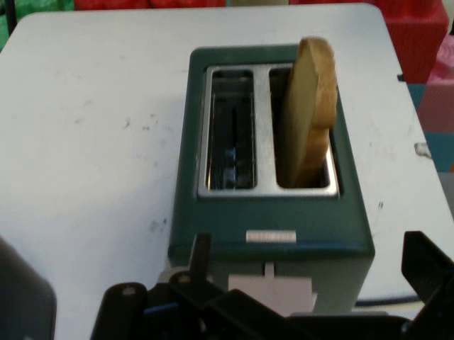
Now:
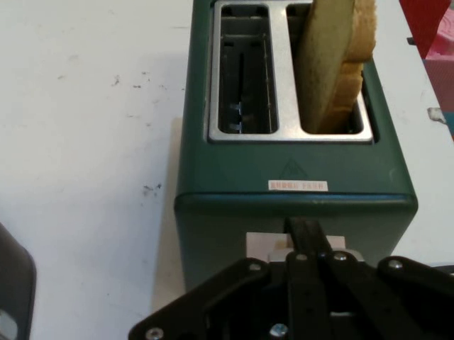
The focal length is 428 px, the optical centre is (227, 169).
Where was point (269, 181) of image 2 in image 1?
[247, 232]
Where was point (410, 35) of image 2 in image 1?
[400, 72]
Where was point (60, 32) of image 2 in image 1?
[77, 78]
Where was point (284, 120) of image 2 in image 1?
[263, 176]
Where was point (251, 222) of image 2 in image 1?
[233, 265]
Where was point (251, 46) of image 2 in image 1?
[242, 101]
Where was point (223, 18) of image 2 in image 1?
[214, 80]
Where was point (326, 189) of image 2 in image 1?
[295, 239]
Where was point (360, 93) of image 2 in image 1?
[328, 151]
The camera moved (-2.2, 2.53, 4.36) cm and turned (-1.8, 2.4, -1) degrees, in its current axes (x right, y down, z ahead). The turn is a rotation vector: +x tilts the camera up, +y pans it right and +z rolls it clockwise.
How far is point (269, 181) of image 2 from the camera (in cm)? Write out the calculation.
In image 1: (247, 232)
Lens distortion: small
Without the rotation = (247, 232) rotated by (1.8, -2.4, 1) degrees = (228, 218)
Shift in x = 228 - 269 = -41 px
Pixels from centre = 228 - 227 = 1 px
Depth = (focal length · move right - pixels from centre · move ahead) / shift = (428 · (-2.2) - 1 · 4.36) / (-41) = (-941.6 - 4.36) / (-41) = -945.96 / (-41) = 23.1 cm
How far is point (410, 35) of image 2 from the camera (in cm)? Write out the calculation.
In image 1: (400, 72)
Lens distortion: small
Without the rotation = (400, 72) rotated by (1.8, -2.4, 1) degrees = (382, 62)
Shift in x = 382 - 410 = -28 px
Pixels from centre = 382 - 227 = 155 px
Depth = (focal length · move right - pixels from centre · move ahead) / shift = (428 · (-2.2) - 155 · 4.36) / (-28) = (-941.6 - 675.8) / (-28) = -1617.4 / (-28) = 57.8 cm
